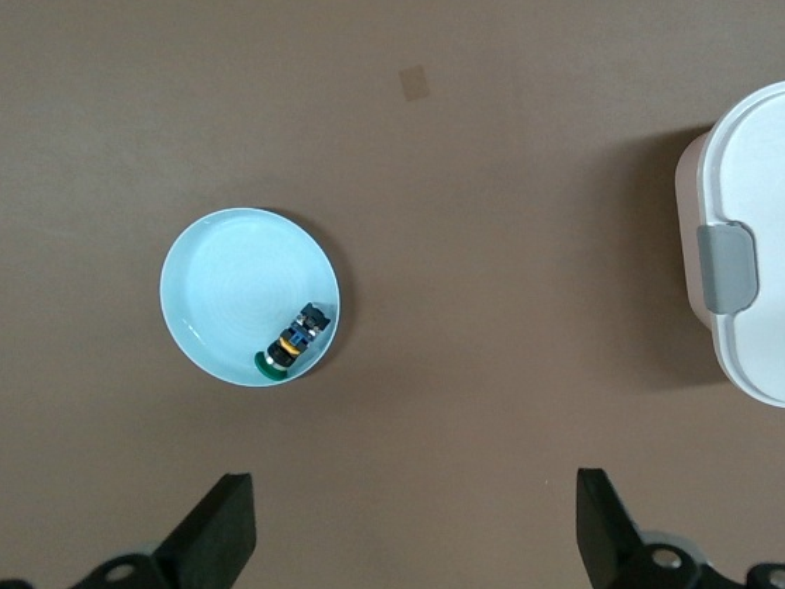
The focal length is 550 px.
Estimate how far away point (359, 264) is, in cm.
55.8
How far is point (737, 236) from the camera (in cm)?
38.0
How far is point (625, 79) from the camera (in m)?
0.512
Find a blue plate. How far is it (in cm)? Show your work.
Position in the image: (244, 269)
Opposite edges: (184, 231), (314, 362)
Size in the image = sqrt((314 - 184)^2 + (362 - 231)^2) = 185 px
Real size: about 18.7 cm
Depth = focal length * real size / size in the image = 550 * 18.7 / 185 = 55.6 cm
